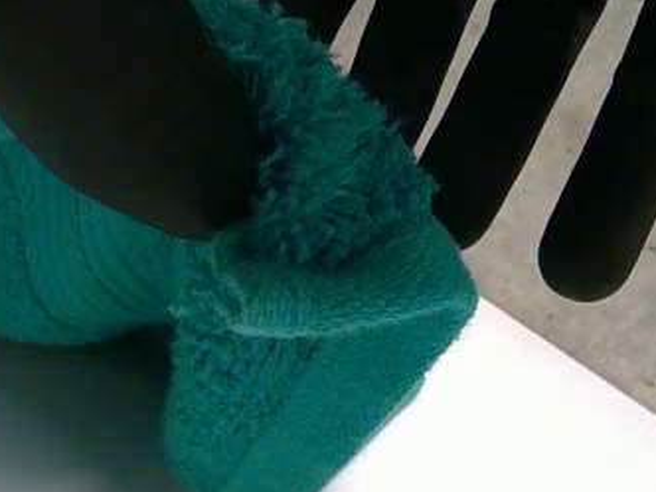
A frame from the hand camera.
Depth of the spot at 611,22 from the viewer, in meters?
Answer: 0.560
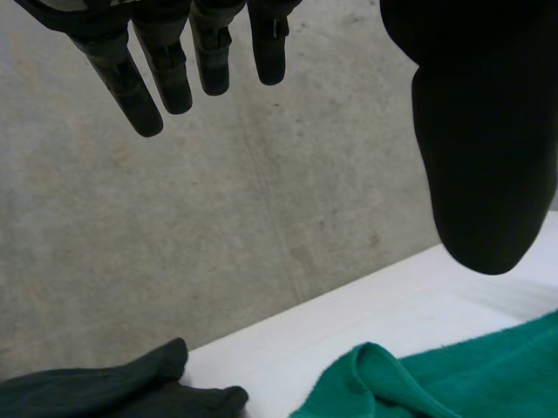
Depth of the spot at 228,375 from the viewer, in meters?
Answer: 0.528
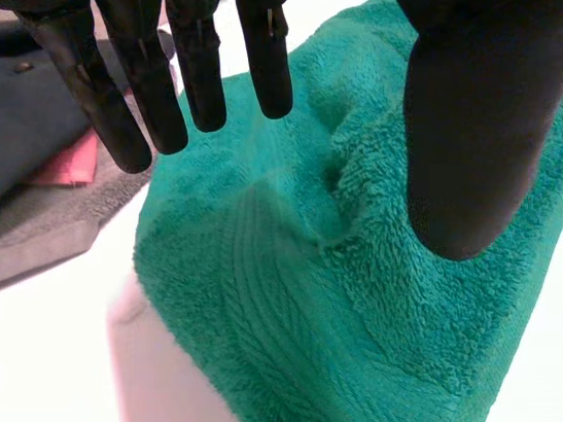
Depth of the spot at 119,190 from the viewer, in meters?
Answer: 0.264
